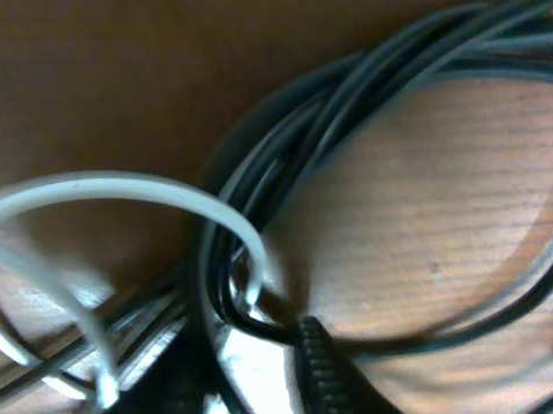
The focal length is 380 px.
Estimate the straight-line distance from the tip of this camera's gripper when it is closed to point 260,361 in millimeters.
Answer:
15

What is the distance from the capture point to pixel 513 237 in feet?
0.343

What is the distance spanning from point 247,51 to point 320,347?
2.36 inches

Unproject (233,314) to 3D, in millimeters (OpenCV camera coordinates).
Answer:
(-10, 26, 89)

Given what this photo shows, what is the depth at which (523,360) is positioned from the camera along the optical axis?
131mm

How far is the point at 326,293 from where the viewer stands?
0.327ft

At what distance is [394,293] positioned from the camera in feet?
0.344

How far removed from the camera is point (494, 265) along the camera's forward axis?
4.24 inches

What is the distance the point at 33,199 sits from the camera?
0.071 metres

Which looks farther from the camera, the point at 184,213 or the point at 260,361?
the point at 260,361

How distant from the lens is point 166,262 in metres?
0.084

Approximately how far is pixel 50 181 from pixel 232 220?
0.121 ft

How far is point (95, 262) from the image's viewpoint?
0.082 meters

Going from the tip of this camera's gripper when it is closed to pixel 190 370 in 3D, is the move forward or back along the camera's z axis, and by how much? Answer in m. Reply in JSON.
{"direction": "back", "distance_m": 0.023}

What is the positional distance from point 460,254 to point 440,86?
0.154 ft

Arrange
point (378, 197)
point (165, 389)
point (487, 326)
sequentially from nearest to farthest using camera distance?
1. point (165, 389)
2. point (378, 197)
3. point (487, 326)

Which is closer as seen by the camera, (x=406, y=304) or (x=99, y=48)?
(x=99, y=48)

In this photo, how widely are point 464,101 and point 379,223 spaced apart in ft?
0.108

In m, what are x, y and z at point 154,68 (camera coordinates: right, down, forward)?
(-0.022, -0.025, 0.067)

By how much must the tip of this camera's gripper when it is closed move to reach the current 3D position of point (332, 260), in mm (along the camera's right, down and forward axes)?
(21, -20, 0)

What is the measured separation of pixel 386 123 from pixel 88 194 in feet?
0.209

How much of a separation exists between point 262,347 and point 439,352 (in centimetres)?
5.8

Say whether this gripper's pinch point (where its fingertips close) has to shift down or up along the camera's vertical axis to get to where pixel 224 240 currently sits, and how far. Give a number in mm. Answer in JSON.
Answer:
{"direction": "up", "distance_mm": 26}

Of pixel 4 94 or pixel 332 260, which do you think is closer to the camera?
pixel 4 94

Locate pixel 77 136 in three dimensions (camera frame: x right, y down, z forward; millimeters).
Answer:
(-38, -14, 69)

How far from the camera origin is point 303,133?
0.075m

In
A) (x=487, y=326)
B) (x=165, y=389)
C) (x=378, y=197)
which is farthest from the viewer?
(x=487, y=326)
